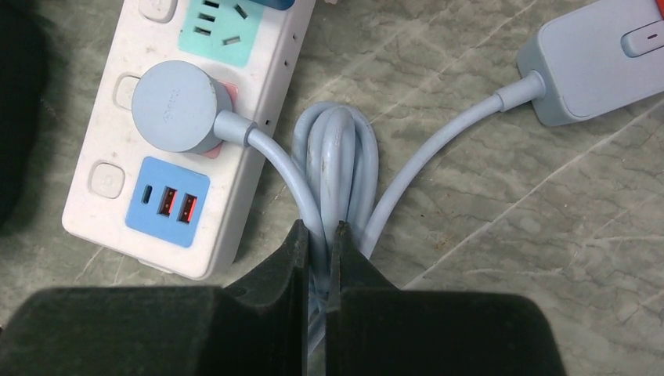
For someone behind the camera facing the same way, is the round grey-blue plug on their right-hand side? no
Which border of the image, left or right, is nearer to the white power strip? left
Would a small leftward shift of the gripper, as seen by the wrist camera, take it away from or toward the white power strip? toward
